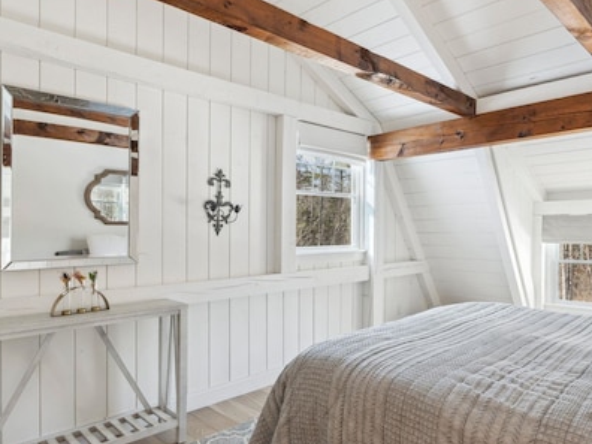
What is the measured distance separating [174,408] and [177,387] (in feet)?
1.52

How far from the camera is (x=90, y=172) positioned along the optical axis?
2.63m

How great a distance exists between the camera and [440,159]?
3.63 m

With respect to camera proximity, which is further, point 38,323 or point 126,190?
point 126,190

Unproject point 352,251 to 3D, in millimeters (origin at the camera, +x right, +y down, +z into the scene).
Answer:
(512, 266, 3954)

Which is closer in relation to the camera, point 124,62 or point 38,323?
point 38,323

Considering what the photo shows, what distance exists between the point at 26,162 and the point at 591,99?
3091 millimetres

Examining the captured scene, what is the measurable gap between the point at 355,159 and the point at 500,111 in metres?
1.31

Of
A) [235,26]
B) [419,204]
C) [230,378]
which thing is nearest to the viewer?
[235,26]

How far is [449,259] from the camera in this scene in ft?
14.2

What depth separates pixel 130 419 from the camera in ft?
8.56

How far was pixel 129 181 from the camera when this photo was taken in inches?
108

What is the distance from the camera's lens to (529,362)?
157 centimetres

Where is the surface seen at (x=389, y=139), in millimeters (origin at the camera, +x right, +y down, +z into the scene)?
(798, -688, 3733)

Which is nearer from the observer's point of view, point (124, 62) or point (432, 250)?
point (124, 62)

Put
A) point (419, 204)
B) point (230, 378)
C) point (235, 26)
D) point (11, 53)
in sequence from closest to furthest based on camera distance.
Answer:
point (235, 26) → point (11, 53) → point (230, 378) → point (419, 204)

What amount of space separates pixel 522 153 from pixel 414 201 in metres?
1.07

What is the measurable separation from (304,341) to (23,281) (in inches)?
76.3

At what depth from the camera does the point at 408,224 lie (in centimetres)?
433

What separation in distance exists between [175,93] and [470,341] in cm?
222

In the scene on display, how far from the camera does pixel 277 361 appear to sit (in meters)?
3.46

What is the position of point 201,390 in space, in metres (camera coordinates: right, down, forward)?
(-0.60, 1.10, 3.05)

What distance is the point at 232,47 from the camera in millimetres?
3173
